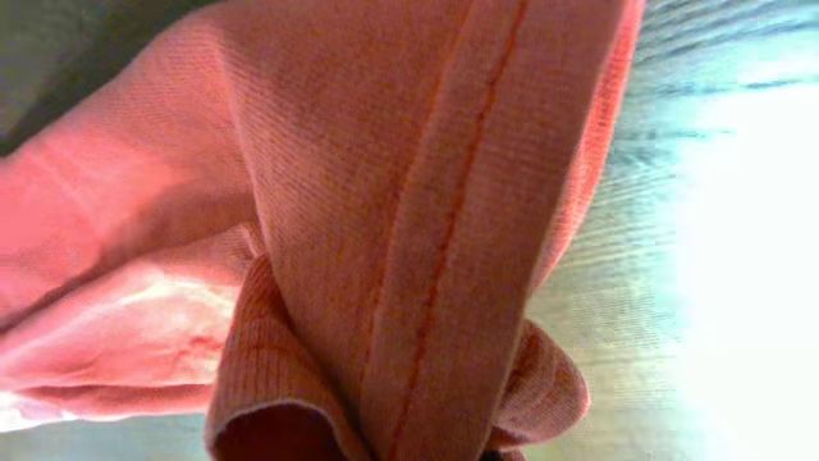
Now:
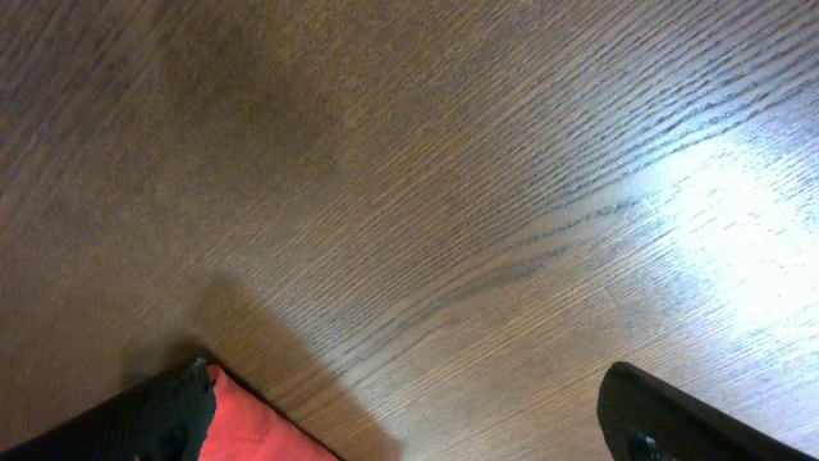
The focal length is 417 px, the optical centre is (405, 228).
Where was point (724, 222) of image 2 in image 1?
out of view
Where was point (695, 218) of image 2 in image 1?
out of view
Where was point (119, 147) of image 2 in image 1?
out of view
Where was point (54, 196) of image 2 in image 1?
out of view
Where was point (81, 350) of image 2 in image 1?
out of view
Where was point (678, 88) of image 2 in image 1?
out of view
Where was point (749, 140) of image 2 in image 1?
out of view
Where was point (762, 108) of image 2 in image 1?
out of view
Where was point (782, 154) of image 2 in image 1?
out of view
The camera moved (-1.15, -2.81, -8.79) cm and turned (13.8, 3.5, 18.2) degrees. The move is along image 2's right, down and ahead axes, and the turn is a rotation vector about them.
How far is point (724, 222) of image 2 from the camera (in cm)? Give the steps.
Match in image 1: out of view, so can't triangulate
Estimated depth ≈ 17.8 cm
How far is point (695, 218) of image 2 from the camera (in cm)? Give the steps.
Match in image 1: out of view, so can't triangulate
Estimated depth ≈ 17.8 cm
